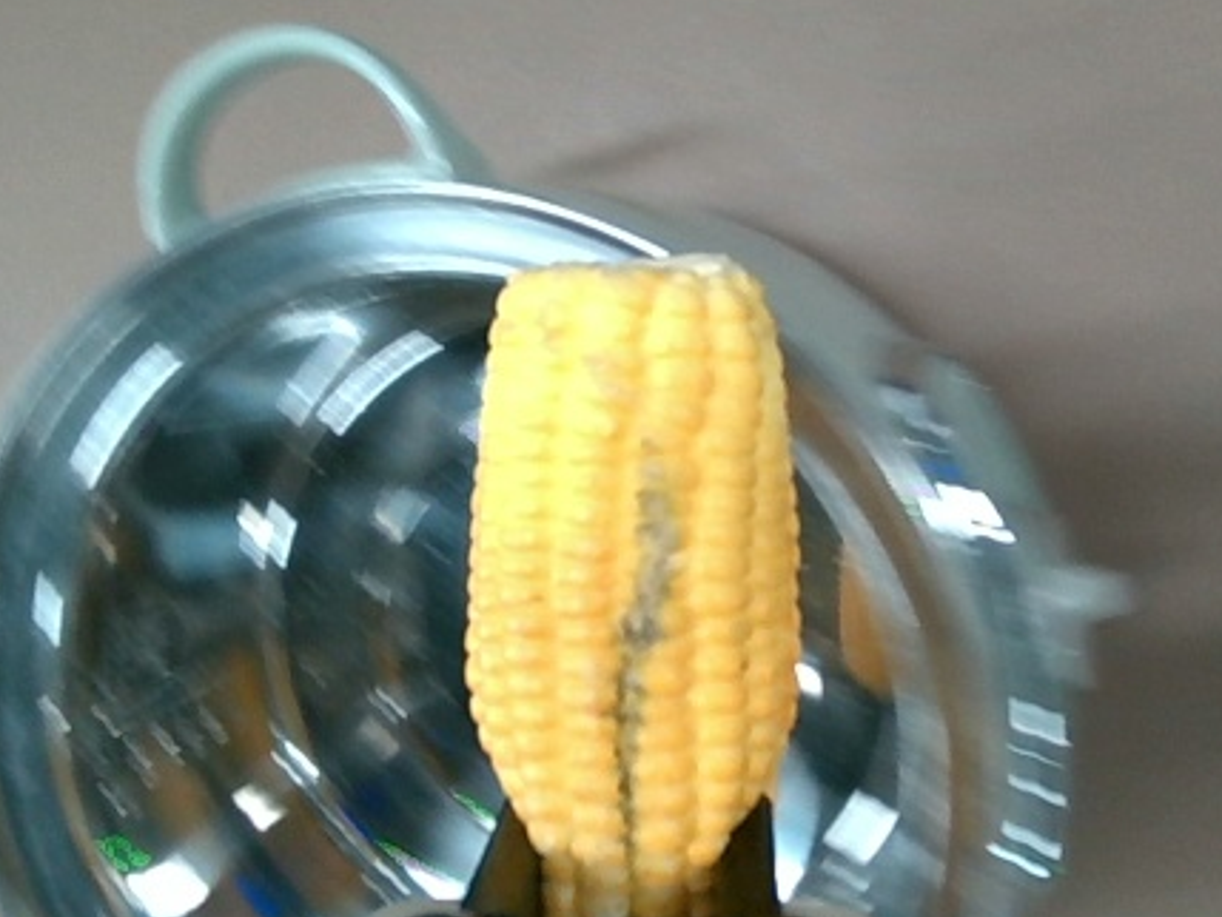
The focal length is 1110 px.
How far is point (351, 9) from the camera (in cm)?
35.3
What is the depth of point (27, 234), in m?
0.39
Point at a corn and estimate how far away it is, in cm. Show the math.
Position in the image: (636, 505)
Edges: (474, 697), (796, 697)
Span in pixels = 796 − 474 = 322 px
Actual span ≈ 4.3 cm
Depth = focal length × actual span / span in pixels = 1110 × 4.3 / 322 = 14.8 cm
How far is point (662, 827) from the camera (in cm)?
14.2
